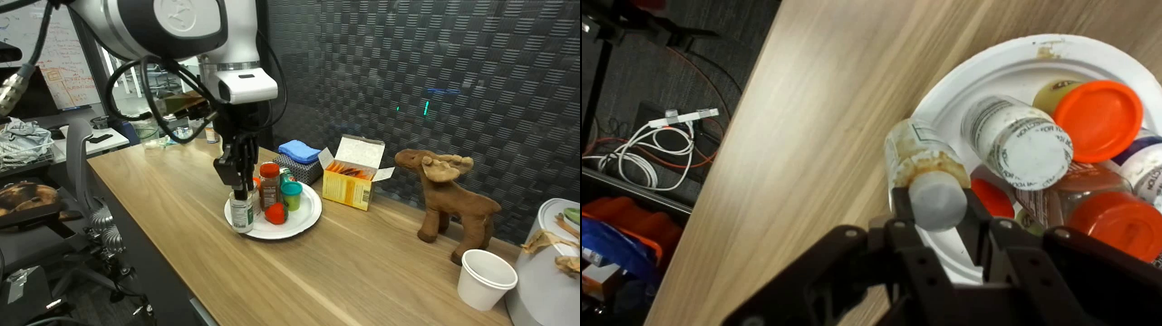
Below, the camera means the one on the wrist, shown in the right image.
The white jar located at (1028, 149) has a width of 0.044 m.
